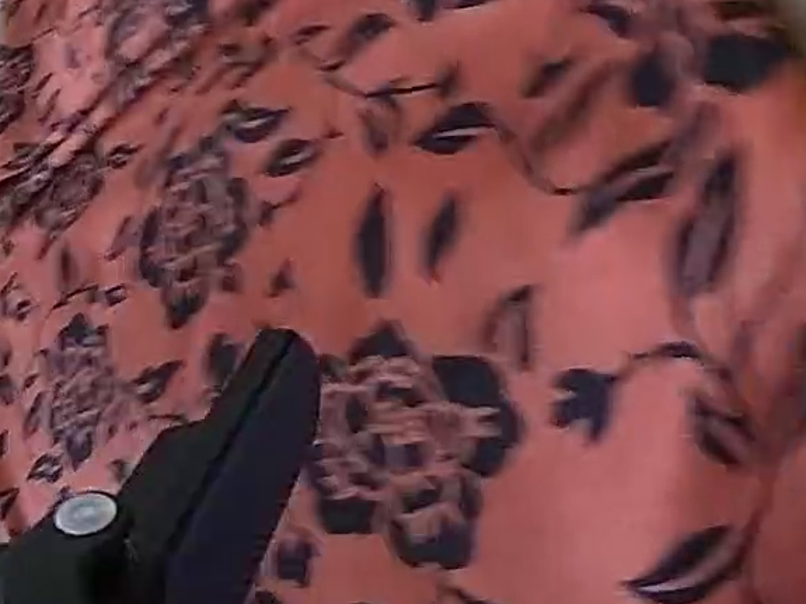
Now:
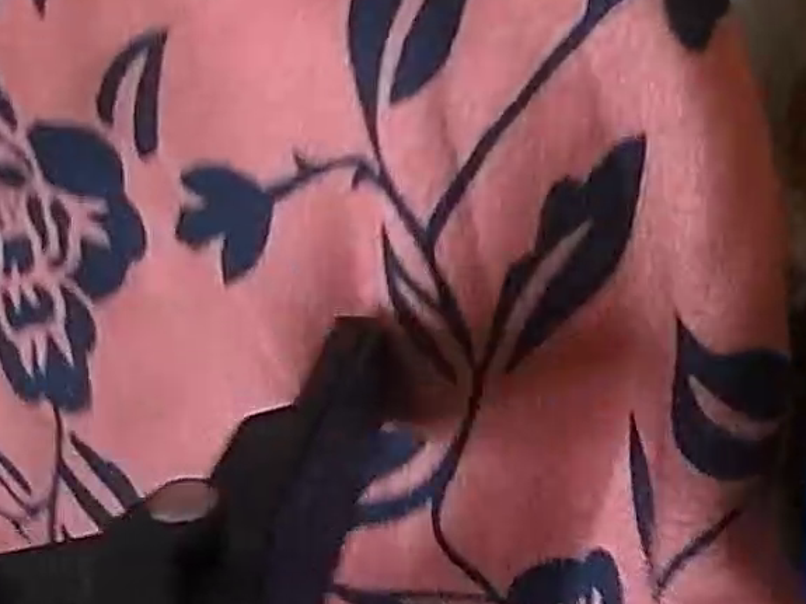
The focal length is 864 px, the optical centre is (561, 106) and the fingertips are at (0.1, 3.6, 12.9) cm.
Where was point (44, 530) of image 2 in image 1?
out of view
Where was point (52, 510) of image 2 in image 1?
out of view
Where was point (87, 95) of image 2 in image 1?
[475, 335]
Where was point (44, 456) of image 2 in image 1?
out of view
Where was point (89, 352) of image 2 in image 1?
[476, 519]
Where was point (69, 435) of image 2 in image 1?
[449, 587]
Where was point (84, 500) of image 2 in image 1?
out of view
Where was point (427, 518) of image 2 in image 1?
[735, 585]
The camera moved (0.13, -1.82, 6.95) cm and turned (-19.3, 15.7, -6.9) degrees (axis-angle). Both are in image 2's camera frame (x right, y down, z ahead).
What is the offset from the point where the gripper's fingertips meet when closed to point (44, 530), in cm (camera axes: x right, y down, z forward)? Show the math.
In image 1: out of view, so can't triangulate
Depth by eye ≈ 14.9 cm
Right of the camera ≈ -11.5 cm
Down from the camera ≈ 9.4 cm
From the fingertips = (right, down, depth) - fingertips = (-11.5, 9.4, 14.9) - (0.1, 3.6, 12.9) = (-11.6, 5.8, 2.0) cm
Is that point where the fingertips would close? no
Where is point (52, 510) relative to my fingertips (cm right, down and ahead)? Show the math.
In image 1: out of view, so can't triangulate
Depth by eye ≈ 14.6 cm
Right of the camera ≈ -10.9 cm
Down from the camera ≈ 8.6 cm
From the fingertips = (right, down, depth) - fingertips = (-10.9, 8.6, 14.6) - (0.1, 3.6, 12.9) = (-11.0, 5.0, 1.7) cm
Is that point where the fingertips would close? no
